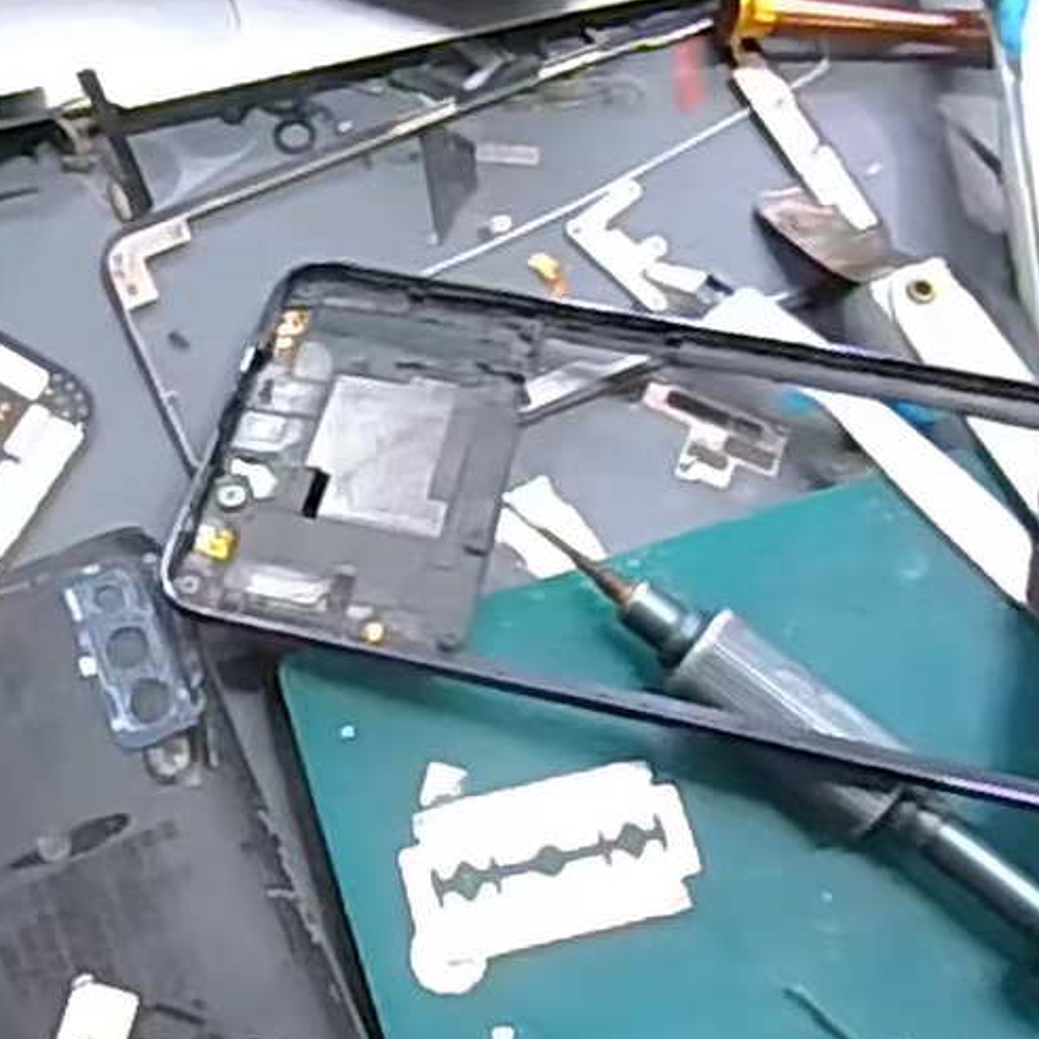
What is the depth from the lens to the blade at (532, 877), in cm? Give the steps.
Opposite edges: (398, 869), (703, 869)
Actual size across the line of sight: about 4.5 cm
Size in pixels = 703 - 398 = 305 px
Focal length: about 1490 px
Distance from the camera = focal length * actual size / size in pixels = 1490 * 4.5 / 305 = 22.0 cm
